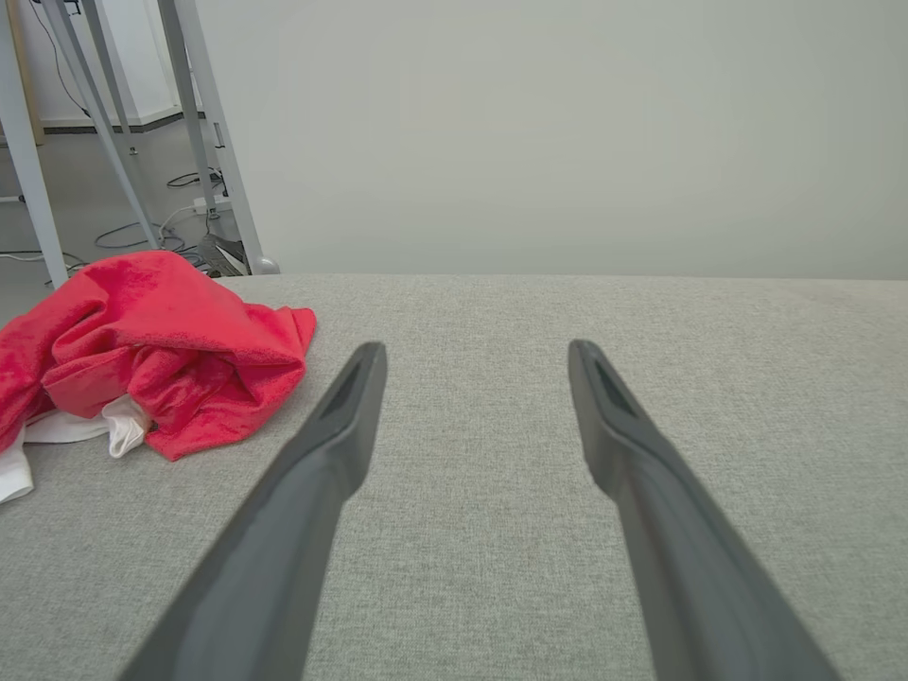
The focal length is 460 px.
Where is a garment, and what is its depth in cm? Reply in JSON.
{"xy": [143, 353], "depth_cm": 26.5}
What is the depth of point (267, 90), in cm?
61.6
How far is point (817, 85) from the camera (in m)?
0.535
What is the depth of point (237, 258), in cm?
92.9
